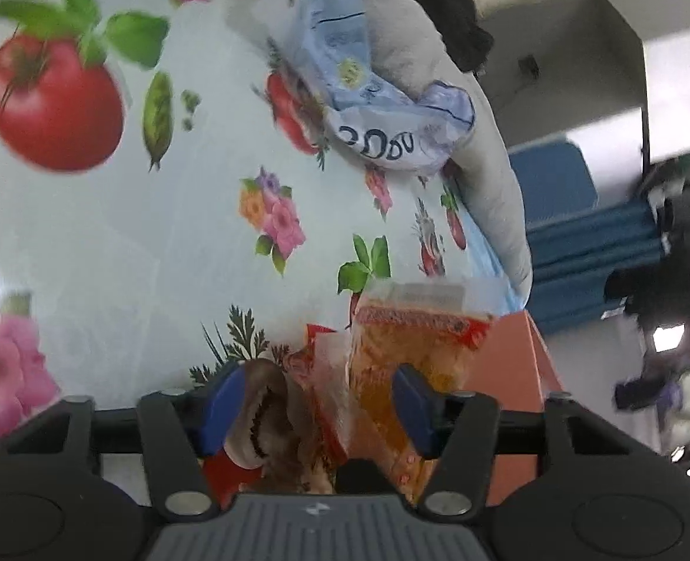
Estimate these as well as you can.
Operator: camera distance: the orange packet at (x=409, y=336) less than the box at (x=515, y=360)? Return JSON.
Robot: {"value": true}
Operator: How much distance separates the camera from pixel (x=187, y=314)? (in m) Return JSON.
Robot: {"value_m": 0.177}
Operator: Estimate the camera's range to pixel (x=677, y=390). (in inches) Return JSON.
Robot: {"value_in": 39.0}
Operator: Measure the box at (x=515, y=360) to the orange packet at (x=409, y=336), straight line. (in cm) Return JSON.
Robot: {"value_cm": 9.3}
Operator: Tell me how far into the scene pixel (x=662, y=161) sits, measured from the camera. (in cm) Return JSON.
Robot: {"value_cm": 173.2}
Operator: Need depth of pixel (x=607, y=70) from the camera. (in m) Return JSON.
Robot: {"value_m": 1.610}
